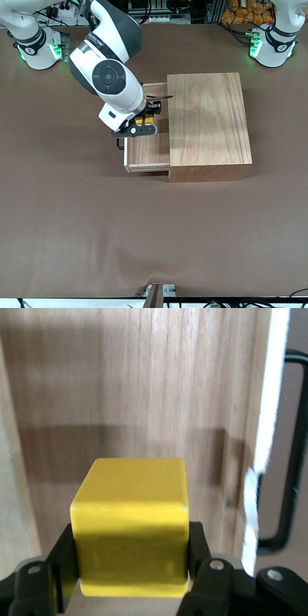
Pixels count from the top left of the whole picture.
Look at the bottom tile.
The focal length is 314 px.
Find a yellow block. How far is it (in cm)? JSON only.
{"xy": [130, 526], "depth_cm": 12.9}
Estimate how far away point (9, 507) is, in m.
0.19
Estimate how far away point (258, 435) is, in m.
0.18
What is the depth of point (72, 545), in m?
0.14
